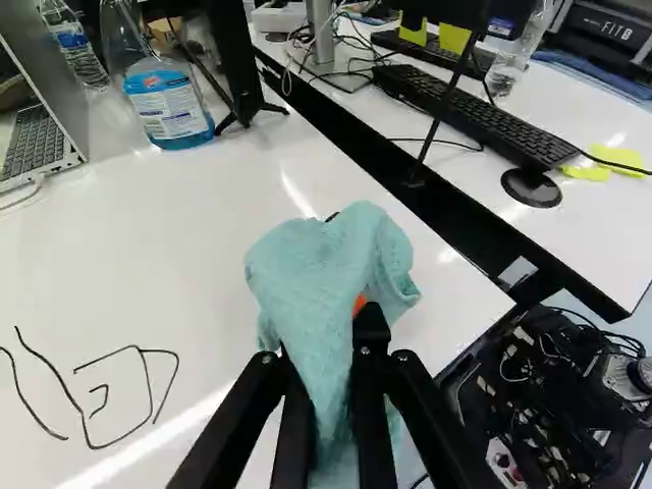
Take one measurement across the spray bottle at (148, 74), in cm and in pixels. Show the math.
Actual span: about 8.7 cm
Edges: (122, 90), (173, 60)
Span in the image = sqrt((173 - 122)^2 + (90 - 60)^2) = 59 px
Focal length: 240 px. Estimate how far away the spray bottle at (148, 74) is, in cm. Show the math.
Distance from the camera = focal length * actual span / span in the image = 240 * 8.7 / 59 = 35.4 cm
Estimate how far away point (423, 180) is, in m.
0.411
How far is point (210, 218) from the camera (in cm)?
34.6
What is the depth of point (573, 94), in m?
0.558
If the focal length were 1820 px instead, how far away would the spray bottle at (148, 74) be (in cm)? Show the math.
Distance from the camera = focal length * actual span / span in the image = 1820 * 8.7 / 59 = 268.4 cm
